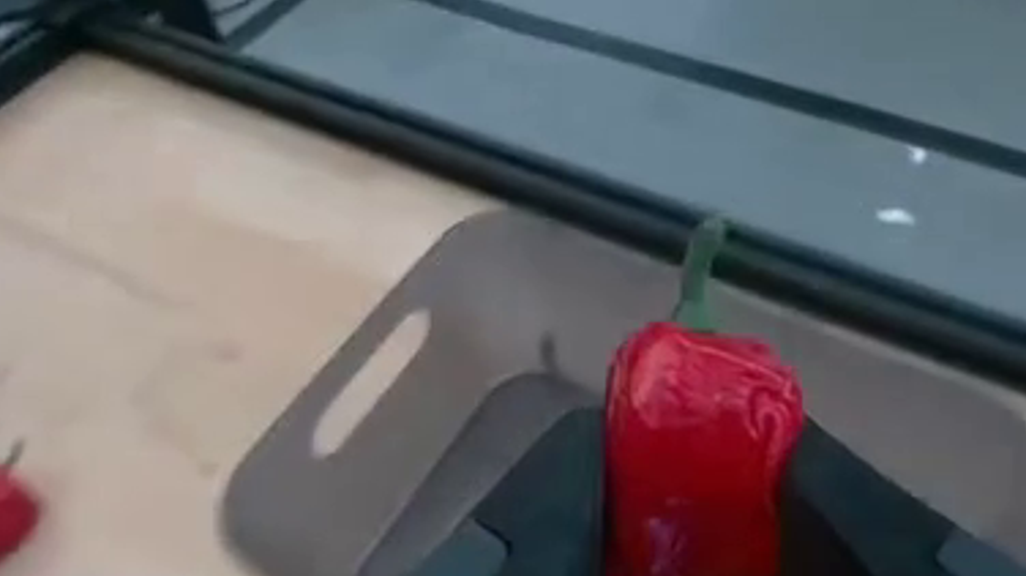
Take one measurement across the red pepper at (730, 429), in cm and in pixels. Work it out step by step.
Physical span ≈ 2.1 cm
Edge pixels: (607, 429), (800, 429)
Span in the image = 800 - 607 = 193 px
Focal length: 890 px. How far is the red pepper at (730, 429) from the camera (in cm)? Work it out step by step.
Depth = focal length · physical span / span in the image = 890 · 2.1 / 193 = 9.7 cm
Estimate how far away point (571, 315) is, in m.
0.32
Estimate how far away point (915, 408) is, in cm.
26.1
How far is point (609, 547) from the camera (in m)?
0.09
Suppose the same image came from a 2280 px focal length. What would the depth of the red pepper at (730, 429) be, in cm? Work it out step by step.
Depth = focal length · physical span / span in the image = 2280 · 2.1 / 193 = 24.8 cm
